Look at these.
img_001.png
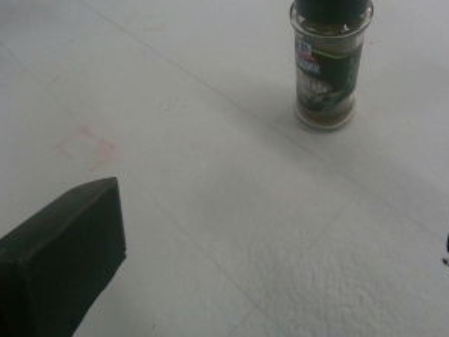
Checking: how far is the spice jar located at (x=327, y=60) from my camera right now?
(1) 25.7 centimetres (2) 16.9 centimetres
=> (2) 16.9 centimetres
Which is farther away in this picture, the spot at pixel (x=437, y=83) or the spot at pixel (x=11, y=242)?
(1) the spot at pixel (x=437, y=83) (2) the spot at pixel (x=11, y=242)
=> (1) the spot at pixel (x=437, y=83)
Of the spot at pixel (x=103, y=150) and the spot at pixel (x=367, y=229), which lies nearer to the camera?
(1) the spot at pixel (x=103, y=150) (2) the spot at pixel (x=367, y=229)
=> (2) the spot at pixel (x=367, y=229)
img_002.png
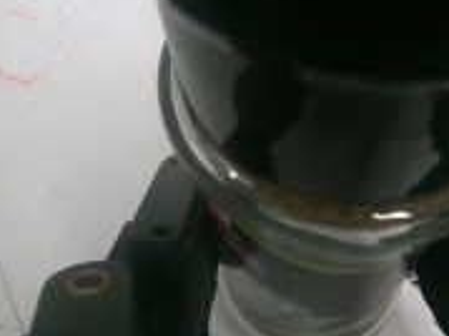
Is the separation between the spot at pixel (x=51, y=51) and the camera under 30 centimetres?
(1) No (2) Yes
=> (2) Yes
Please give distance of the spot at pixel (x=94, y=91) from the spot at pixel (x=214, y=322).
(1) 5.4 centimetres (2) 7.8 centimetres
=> (2) 7.8 centimetres
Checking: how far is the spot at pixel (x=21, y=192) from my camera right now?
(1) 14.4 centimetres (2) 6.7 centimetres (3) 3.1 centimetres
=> (1) 14.4 centimetres
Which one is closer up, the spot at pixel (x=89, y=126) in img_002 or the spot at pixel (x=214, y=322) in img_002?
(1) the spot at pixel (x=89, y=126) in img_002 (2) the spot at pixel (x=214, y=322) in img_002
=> (2) the spot at pixel (x=214, y=322) in img_002
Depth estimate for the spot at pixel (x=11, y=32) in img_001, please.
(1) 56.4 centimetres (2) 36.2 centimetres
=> (2) 36.2 centimetres
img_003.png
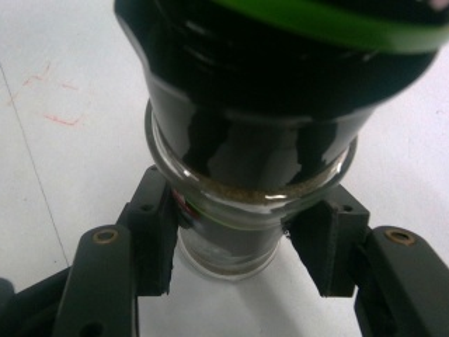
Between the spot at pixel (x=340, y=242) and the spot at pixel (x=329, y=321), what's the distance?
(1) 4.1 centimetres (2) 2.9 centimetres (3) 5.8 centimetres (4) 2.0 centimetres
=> (3) 5.8 centimetres
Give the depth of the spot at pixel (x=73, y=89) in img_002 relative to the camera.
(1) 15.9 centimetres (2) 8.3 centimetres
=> (1) 15.9 centimetres
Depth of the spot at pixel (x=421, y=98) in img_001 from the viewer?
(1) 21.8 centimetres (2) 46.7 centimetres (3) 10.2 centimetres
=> (1) 21.8 centimetres
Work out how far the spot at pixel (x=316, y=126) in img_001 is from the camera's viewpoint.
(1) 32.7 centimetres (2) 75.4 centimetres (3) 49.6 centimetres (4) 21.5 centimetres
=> (4) 21.5 centimetres
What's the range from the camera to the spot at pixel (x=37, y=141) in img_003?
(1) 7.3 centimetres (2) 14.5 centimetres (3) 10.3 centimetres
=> (2) 14.5 centimetres
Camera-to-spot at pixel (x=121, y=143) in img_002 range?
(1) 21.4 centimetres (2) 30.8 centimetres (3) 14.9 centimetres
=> (3) 14.9 centimetres
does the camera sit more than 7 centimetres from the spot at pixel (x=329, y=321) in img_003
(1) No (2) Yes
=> (2) Yes
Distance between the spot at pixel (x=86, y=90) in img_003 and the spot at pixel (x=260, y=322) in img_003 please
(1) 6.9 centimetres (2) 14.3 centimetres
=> (2) 14.3 centimetres
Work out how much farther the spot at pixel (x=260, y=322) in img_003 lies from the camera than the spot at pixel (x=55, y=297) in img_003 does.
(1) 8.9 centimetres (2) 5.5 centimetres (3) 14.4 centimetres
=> (2) 5.5 centimetres
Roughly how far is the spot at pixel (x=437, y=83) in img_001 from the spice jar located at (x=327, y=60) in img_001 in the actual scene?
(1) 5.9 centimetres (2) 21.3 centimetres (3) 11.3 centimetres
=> (3) 11.3 centimetres
